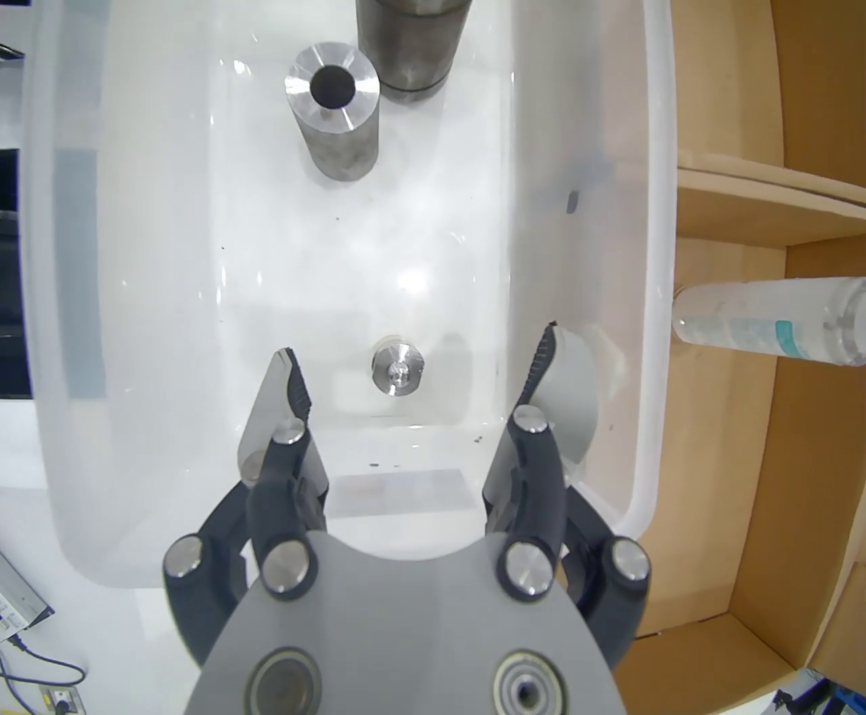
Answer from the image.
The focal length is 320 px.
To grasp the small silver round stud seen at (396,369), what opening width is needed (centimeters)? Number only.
2.5
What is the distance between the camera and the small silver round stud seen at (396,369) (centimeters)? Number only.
15.4
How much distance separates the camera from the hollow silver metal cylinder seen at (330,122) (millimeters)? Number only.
127
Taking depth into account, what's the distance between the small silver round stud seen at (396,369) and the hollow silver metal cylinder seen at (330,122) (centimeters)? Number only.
10.8
